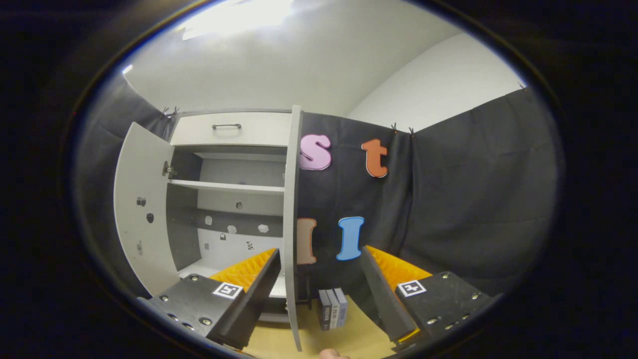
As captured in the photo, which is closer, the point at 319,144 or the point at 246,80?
the point at 319,144

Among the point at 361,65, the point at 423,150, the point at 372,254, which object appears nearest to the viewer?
the point at 372,254

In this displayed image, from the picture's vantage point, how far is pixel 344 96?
2.24 metres

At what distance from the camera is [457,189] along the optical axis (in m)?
0.66

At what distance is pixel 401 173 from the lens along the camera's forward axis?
0.95m

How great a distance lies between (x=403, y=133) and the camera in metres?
1.07

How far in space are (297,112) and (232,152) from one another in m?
0.40

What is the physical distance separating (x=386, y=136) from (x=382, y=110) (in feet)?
3.26

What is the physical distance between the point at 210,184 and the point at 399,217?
39.62 inches

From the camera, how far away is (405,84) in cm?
134.8

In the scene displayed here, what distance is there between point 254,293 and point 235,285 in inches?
0.57

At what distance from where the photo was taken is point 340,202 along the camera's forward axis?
0.87 m

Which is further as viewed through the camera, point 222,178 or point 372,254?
point 222,178

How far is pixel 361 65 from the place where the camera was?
1.50 metres

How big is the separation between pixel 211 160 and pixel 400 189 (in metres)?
1.11

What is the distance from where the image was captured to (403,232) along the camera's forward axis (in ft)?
2.98

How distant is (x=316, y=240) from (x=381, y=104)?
196.4cm

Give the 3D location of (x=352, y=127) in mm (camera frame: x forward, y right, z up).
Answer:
(994, 219, 417)

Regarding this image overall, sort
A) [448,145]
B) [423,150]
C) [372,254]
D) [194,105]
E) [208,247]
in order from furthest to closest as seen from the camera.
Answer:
[194,105] → [423,150] → [448,145] → [208,247] → [372,254]

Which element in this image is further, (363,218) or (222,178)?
(363,218)

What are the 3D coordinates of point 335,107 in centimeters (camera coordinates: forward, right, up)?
(255.4, 27.6, 152.4)

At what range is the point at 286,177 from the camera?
0.25m

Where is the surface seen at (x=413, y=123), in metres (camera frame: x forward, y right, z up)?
(1.219, 0.873, 0.632)
